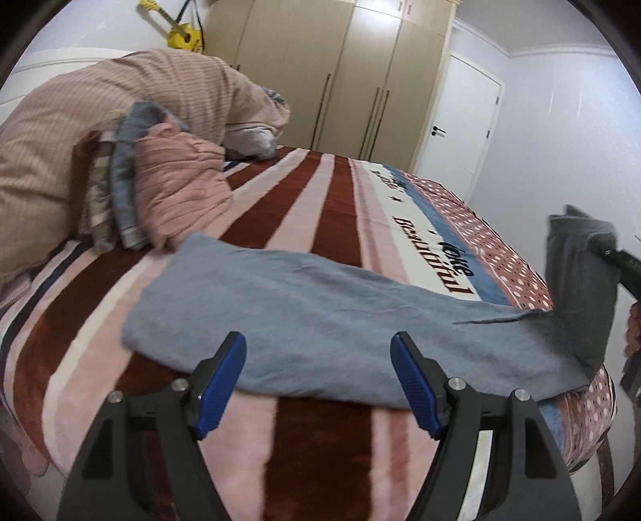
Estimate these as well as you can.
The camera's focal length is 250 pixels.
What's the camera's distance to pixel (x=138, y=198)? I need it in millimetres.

242 mm or so.

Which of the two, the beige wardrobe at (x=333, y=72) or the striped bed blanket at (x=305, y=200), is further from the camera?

The beige wardrobe lies farther out.

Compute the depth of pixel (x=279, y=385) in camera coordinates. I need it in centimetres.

About 17 cm.

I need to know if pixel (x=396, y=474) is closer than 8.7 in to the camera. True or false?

true

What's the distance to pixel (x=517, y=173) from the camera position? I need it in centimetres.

The depth is 172 cm.

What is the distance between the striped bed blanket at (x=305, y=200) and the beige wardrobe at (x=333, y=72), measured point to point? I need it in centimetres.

It's about 174 cm.

